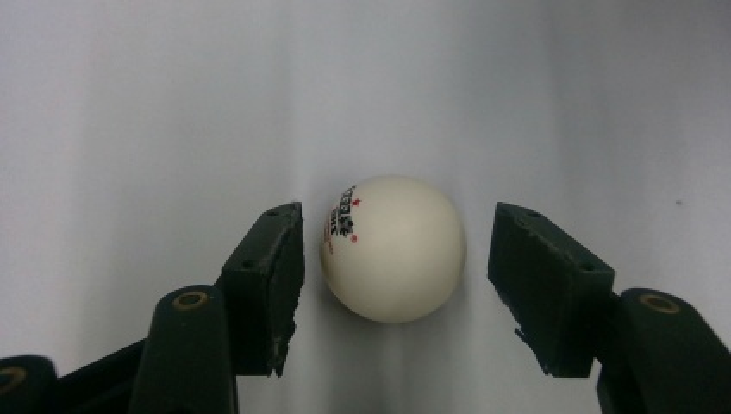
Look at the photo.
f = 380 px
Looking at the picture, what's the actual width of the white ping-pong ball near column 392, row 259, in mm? My estimate is 38 millimetres.
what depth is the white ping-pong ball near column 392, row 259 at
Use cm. Maybe 9.1 centimetres.
